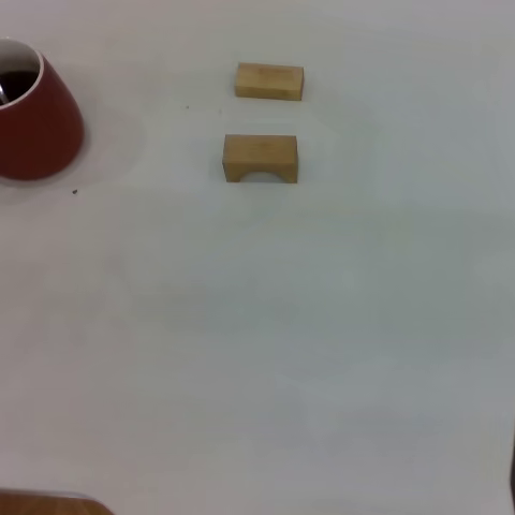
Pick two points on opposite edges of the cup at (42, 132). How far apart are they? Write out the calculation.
True span: about 10.0 cm
Edges: (42, 55), (42, 177)
Span in the image = 177 - 55 = 122 px
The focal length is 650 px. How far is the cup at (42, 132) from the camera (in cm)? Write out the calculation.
Depth = focal length * true span / span in the image = 650 * 10.0 / 122 = 53.3 cm
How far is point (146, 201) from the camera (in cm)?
54.8
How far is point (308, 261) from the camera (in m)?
0.527
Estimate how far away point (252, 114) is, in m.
0.599
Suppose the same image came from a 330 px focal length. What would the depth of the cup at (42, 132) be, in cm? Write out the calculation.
Depth = focal length * true span / span in the image = 330 * 10.0 / 122 = 27.0 cm
